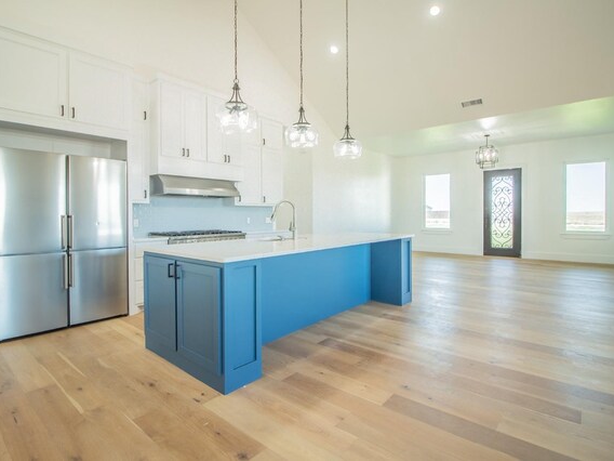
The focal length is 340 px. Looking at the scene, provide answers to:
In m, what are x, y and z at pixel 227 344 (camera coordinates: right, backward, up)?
(-0.50, -2.14, -0.71)

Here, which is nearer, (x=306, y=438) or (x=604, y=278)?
(x=306, y=438)

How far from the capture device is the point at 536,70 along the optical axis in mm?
4766

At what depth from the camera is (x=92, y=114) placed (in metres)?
3.54

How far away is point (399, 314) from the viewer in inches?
150

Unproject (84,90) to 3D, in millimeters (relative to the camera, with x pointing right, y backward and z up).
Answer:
(-2259, -3480, 1423)

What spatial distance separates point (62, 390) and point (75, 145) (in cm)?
275

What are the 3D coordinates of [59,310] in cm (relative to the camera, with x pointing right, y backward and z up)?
(-242, -336, -78)

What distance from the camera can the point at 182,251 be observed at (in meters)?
2.41

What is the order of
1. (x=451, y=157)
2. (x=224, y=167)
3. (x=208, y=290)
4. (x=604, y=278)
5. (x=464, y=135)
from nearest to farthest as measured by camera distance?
(x=208, y=290)
(x=224, y=167)
(x=604, y=278)
(x=464, y=135)
(x=451, y=157)

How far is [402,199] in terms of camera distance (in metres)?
10.6

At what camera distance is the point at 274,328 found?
9.97 ft

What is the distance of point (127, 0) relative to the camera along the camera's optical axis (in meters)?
4.13

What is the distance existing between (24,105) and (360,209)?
689 cm

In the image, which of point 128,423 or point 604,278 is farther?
point 604,278

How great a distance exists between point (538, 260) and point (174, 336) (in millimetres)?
8619

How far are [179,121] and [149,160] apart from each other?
620mm

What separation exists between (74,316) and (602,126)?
30.4 ft

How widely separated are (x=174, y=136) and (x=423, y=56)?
150 inches

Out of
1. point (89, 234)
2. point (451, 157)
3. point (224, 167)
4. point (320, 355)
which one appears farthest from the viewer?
point (451, 157)

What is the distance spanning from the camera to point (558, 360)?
260cm

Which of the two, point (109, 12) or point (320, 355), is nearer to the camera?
point (320, 355)

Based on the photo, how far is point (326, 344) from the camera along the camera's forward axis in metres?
2.96
